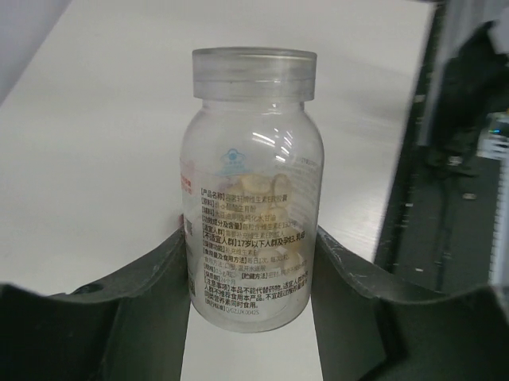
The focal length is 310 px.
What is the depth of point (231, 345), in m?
0.41
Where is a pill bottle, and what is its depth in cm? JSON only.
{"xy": [251, 152], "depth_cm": 9.1}
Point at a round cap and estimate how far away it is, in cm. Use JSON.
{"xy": [227, 73], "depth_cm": 8.6}
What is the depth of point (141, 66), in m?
0.57
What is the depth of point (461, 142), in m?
0.45
